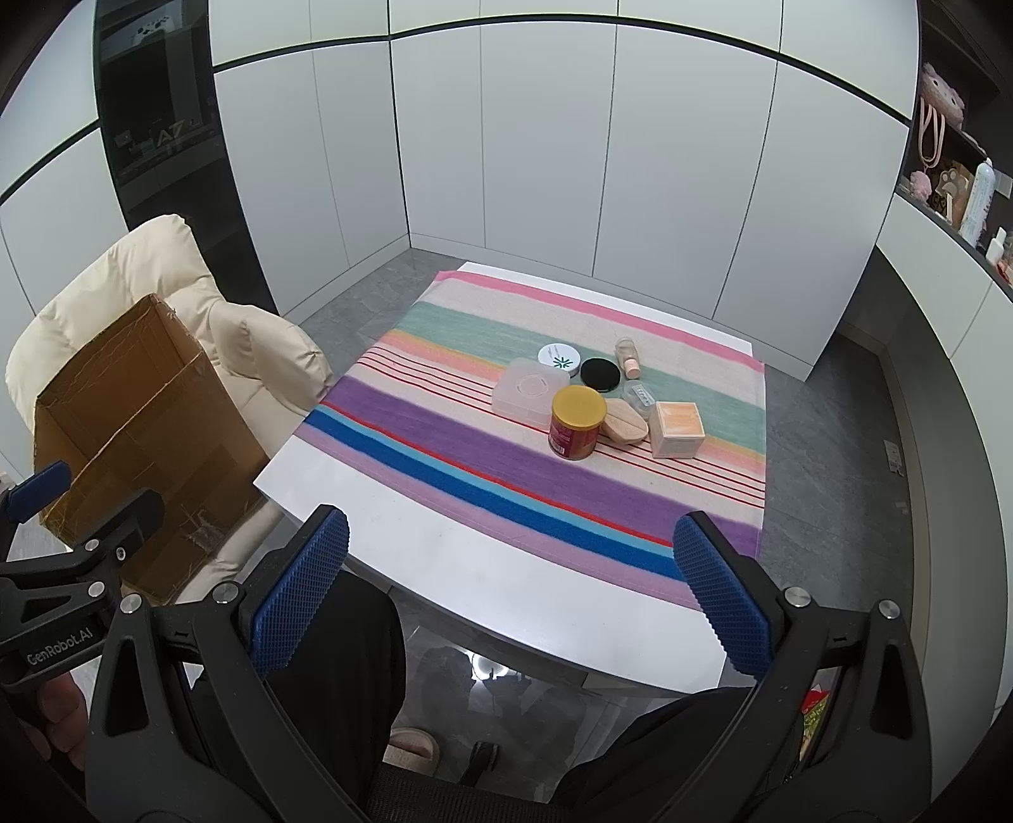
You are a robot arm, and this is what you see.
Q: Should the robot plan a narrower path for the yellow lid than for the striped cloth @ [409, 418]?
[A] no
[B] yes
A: [B]
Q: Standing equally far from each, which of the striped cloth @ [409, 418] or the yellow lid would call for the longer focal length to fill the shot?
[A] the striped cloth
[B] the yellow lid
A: [B]
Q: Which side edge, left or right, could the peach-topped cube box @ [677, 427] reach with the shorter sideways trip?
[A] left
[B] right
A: [B]
